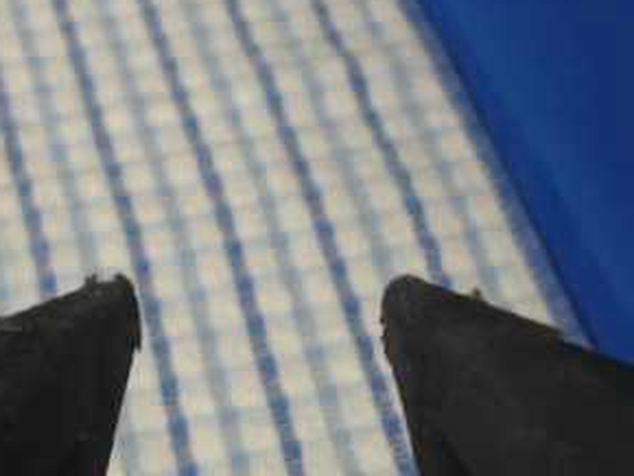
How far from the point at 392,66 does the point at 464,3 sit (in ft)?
0.13

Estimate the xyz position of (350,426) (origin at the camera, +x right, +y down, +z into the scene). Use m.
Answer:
(0.009, 0.049, 0.370)

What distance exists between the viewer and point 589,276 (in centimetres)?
40.3

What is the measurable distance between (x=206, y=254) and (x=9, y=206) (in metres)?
0.06

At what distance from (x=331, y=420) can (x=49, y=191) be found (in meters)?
0.11

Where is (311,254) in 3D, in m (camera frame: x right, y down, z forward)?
(-0.002, 0.005, 0.404)

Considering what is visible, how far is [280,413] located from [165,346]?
0.124 feet

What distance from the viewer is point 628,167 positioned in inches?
16.87

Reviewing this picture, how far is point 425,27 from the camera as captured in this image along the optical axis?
1.522ft

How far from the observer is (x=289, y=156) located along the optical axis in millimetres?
427

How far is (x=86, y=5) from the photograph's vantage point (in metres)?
0.47

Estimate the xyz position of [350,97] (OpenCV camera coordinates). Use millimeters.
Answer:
(10, -44, 443)

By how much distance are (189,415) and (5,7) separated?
170 mm

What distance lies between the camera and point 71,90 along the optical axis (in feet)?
1.45

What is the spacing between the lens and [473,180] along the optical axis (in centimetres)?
42.3

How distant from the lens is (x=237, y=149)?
428 mm

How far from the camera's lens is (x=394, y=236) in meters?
0.41

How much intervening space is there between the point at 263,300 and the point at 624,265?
10.3 centimetres
